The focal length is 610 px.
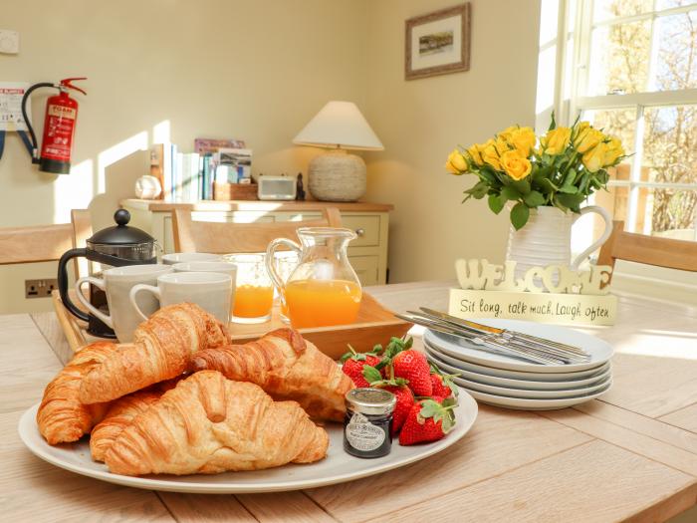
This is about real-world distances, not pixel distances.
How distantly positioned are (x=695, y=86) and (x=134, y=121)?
2648 millimetres

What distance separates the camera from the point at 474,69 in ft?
10.3

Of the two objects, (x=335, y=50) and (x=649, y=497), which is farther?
(x=335, y=50)

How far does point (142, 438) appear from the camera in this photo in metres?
0.50

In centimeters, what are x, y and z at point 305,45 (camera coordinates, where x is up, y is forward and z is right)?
(133, 372, -27)

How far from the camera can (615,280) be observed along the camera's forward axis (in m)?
2.71

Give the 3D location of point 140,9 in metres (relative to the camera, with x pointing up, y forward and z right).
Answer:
(1.32, 3.17, -1.09)

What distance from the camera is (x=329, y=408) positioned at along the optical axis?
0.63 meters

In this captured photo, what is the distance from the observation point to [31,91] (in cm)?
288

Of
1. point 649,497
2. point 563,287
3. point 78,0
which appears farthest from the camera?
point 78,0

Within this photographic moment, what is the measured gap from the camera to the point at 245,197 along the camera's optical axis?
3297mm

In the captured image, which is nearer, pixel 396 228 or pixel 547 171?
pixel 547 171

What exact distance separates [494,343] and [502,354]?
23 mm

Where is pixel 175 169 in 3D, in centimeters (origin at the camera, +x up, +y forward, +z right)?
(47, 313, -89)

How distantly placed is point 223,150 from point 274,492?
2.93 meters

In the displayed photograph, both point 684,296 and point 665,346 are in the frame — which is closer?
point 665,346

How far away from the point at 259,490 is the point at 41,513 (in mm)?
182

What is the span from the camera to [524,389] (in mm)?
761

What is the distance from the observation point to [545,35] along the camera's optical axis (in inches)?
111

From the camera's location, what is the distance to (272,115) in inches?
144

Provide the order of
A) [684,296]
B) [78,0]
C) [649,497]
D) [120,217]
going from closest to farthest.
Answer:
[649,497] → [120,217] → [684,296] → [78,0]

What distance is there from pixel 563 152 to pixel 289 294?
2.21 feet

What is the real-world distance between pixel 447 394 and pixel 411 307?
66cm
